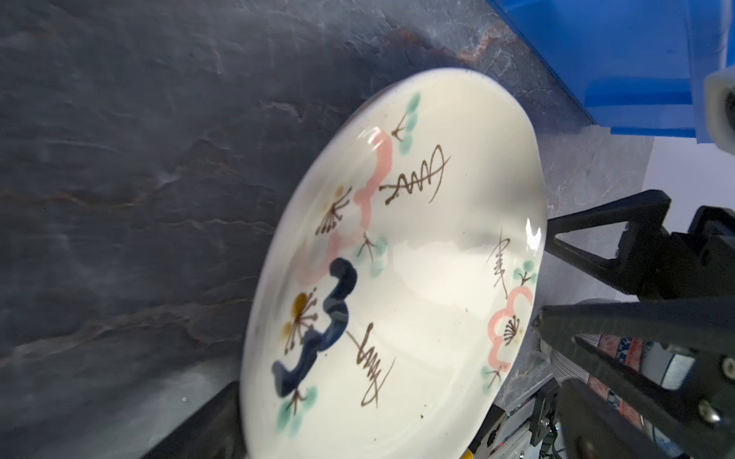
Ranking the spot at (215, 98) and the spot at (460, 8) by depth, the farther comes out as the spot at (460, 8).
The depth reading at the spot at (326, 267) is 4.4 in.
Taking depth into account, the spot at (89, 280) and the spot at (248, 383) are 2.0 in apart.
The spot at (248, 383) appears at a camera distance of 3.6 in.
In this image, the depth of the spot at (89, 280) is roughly 3.7 in.
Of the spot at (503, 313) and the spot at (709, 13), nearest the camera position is the spot at (709, 13).
